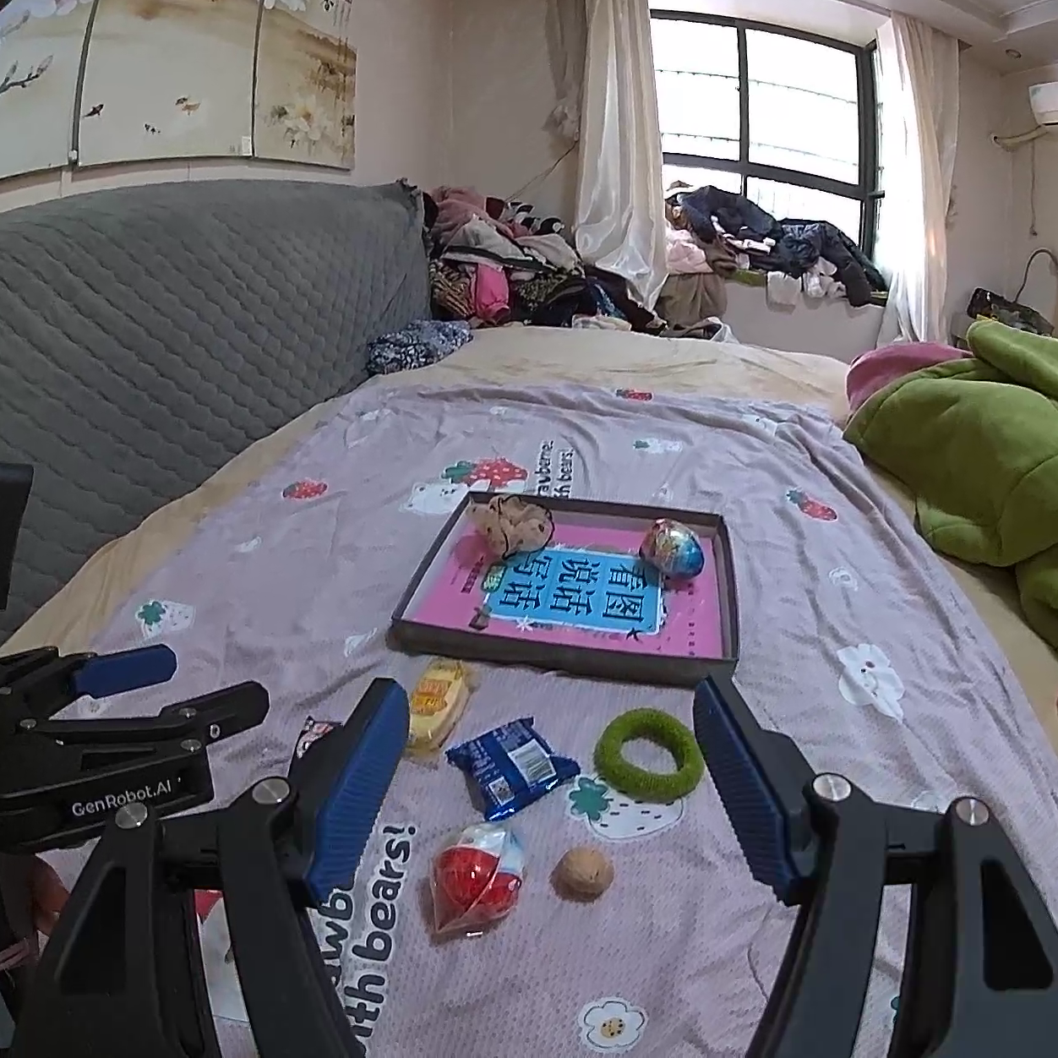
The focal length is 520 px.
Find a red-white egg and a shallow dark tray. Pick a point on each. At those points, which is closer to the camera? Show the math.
Red-white egg: at (477, 877), depth: about 22.5 cm
Shallow dark tray: at (560, 649), depth: about 42.4 cm
Depths: 22.5 < 42.4
Closer to the camera: red-white egg
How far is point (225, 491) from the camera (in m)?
0.707
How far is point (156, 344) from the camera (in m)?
0.642
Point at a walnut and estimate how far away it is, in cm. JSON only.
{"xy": [583, 870], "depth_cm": 25.2}
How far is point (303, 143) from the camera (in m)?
1.108
